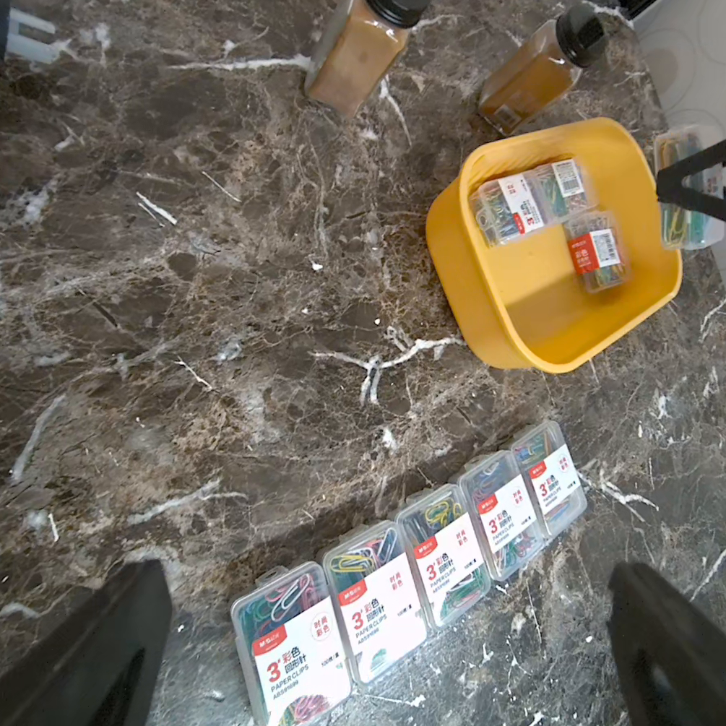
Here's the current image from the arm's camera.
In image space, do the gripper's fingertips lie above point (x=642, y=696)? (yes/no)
yes
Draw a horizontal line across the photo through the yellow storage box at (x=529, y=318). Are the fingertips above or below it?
below
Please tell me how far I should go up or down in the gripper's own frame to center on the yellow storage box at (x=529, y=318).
down: 10.7 centimetres
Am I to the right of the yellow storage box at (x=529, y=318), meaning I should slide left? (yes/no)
no
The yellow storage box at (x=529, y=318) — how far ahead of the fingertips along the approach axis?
30.9 centimetres
